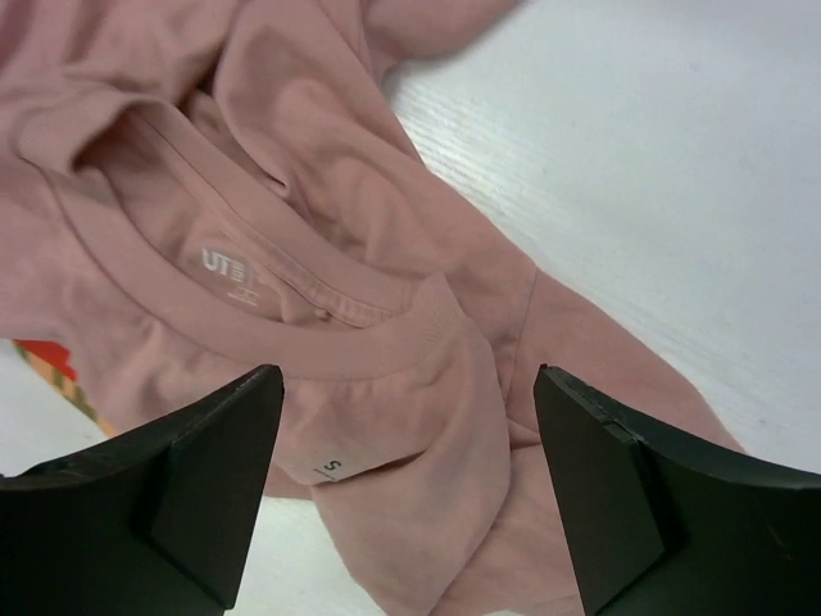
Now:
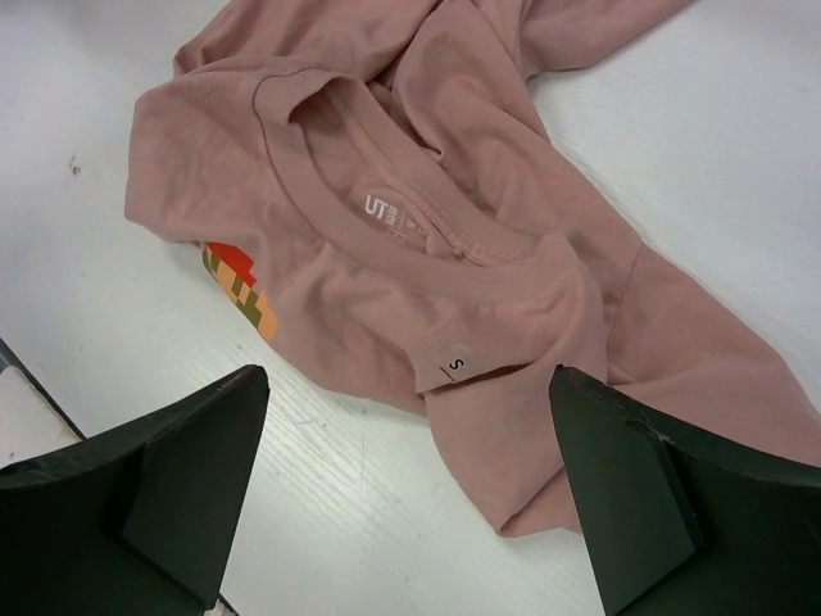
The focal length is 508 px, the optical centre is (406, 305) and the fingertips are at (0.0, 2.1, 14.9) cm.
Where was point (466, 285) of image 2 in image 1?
[334, 361]
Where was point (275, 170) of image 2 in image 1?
[75, 230]
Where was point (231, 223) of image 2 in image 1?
[21, 316]
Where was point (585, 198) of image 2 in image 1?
[466, 223]
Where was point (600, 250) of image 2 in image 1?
[490, 285]
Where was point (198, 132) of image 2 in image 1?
out of view
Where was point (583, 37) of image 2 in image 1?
[442, 19]
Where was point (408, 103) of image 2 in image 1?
[235, 124]
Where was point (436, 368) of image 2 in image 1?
[310, 471]
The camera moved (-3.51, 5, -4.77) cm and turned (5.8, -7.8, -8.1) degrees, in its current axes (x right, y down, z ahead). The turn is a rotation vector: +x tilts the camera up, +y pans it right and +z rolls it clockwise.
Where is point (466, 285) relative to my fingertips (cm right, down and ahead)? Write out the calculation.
In image 1: (334, 361)
Lens distortion: small
Corrected for the turn = (334, 361) rotated by (-5.8, 7.8, 8.1) degrees = (392, 407)
Shift in y = 407 - 285 = 122 px
Pixels from centre = 407 - 305 = 102 px
Depth = (focal length × move down - pixels from centre × move ahead) / shift = (508 × 5 - 102 × (-4.77)) / 122 = (2540 - (-486.54)) / 122 = 3026.54 / 122 = 24.8 cm
Right of the camera = (x - centre x) × depth / focal length = (466 - 406) × 24.8 / 508 = 2.9 cm
Down from the camera = (y - centre y) × depth / focal length = (285 - 305) × 24.8 / 508 = -1.0 cm
From the fingertips = (right, down, depth) - fingertips = (2.9, -1.0, 24.8) - (0.0, 2.1, 14.9) = (2.9, -3.1, 9.9) cm
Between the fingers? no
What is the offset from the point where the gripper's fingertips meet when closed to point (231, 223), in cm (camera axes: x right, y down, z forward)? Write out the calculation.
In image 1: (21, 316)
Lens distortion: small
Corrected for the turn = (21, 316) rotated by (-5.8, 7.8, 8.1) degrees = (118, 319)
Shift in x = 118 - 231 = -113 px
Pixels from centre = 118 - 406 = -288 px
Depth = (focal length × move right - pixels from centre × move ahead) / shift = (508 × (-3.51) - (-288) × (-4.77)) / (-113) = (-1783.08 - 1373.76) / (-113) = -3156.84 / (-113) = 27.9 cm
Right of the camera = (x - centre x) × depth / focal length = (231 - 406) × 27.9 / 508 = -9.6 cm
Down from the camera = (y - centre y) × depth / focal length = (223 - 305) × 27.9 / 508 = -4.5 cm
From the fingertips = (right, down, depth) - fingertips = (-9.6, -4.5, 27.9) - (0.0, 2.1, 14.9) = (-9.6, -6.6, 13.0) cm
Between the fingers? no
